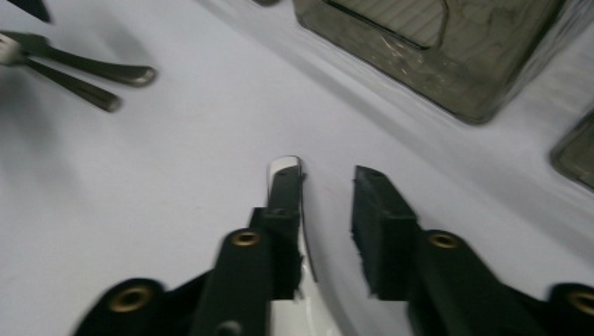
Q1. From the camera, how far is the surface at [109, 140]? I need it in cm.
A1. approximately 20.3 centimeters

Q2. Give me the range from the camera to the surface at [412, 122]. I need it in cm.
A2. approximately 16.5 centimeters

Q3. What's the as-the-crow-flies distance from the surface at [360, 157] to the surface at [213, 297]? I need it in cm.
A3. approximately 12.1 centimeters

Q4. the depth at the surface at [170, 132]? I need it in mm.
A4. approximately 196 millimeters

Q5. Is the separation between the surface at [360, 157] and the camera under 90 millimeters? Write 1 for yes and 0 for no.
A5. 0

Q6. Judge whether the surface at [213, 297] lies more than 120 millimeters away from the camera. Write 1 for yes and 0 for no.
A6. 0

